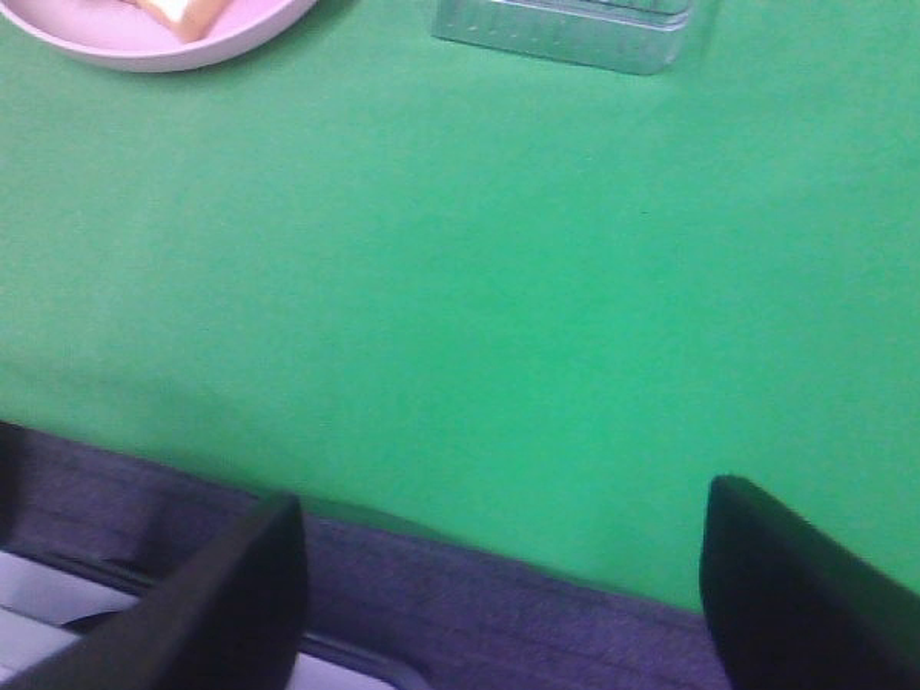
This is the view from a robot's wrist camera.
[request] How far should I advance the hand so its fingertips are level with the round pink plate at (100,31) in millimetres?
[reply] about 321 mm
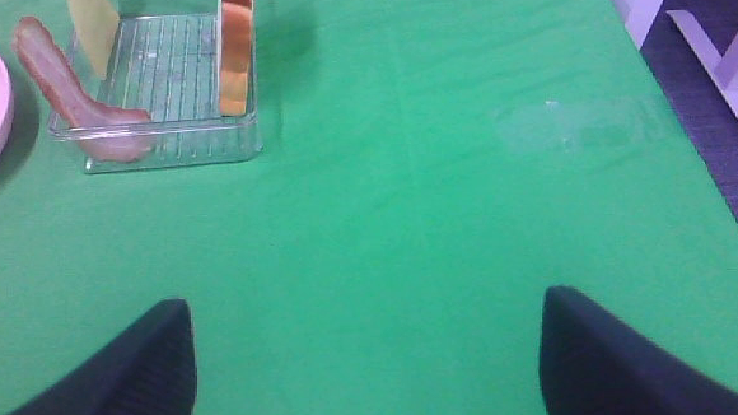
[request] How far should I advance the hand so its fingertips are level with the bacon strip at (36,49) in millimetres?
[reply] about 305 mm
